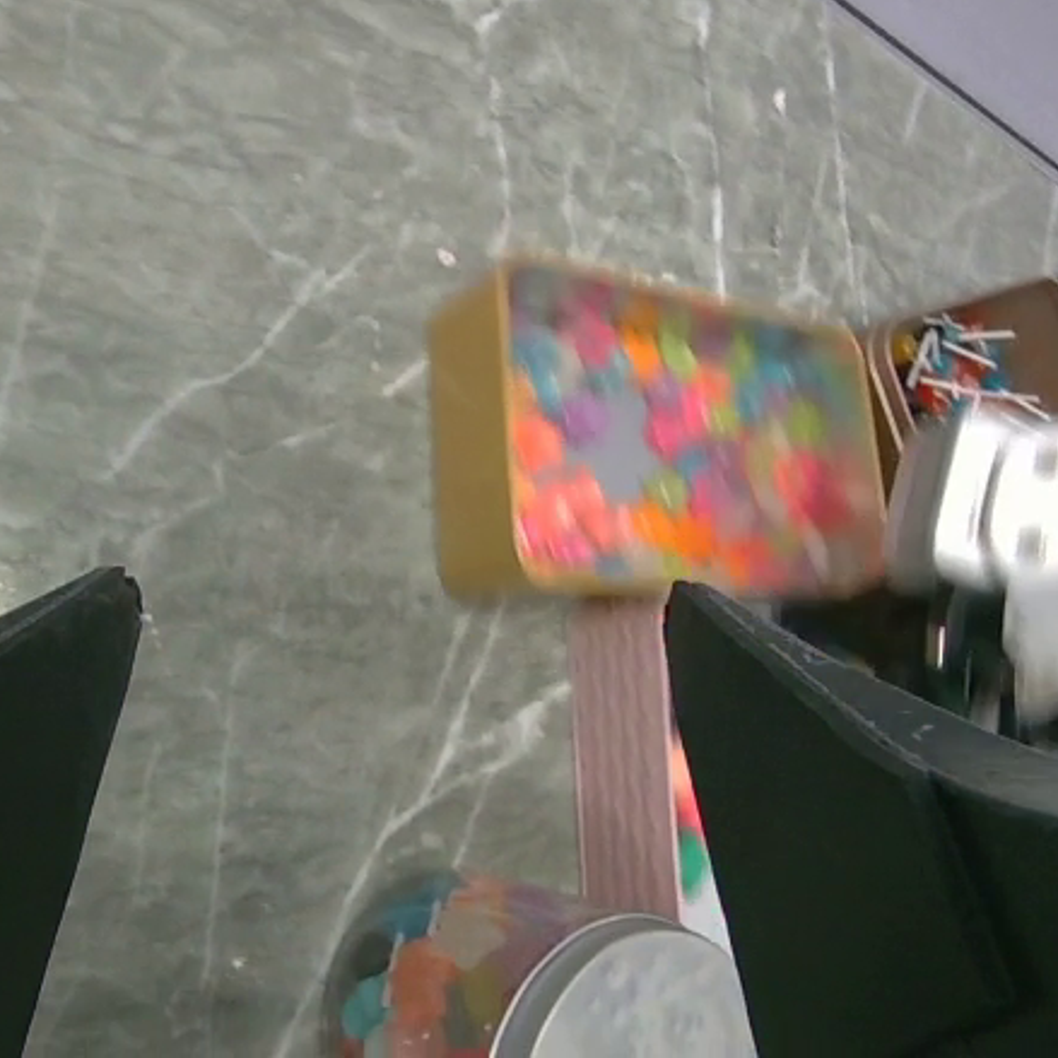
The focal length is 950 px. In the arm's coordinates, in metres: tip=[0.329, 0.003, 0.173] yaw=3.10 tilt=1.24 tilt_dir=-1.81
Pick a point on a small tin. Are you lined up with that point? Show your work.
Small tin: pixel (478, 444)
Where the gripper would land if it went straight down: (152, 679)
Error right in the picture ≈ 0.095 m
Error up in the picture ≈ 0.083 m
Picture right, in the arm's axes = (cos(yaw), sin(yaw)) = (cos(3.10), sin(3.10)) = (-0.999, 0.042)
Picture up, in the arm's axes = (-sin(yaw), cos(yaw)) = (-0.042, -0.999)
Move = error right × picture right + error up × picture up = 0.095 × (-0.999, 0.042) + 0.083 × (-0.042, -0.999) = (-0.098, -0.079) m
Target = tip + move = (0.329, 0.003) + (-0.098, -0.079) = (0.231, -0.076) m
Distance to move = √((-0.098)² + (-0.079)²) = 0.126 m
Lined up (within 0.02 m)? 0.126 ≥ 0.02, so no
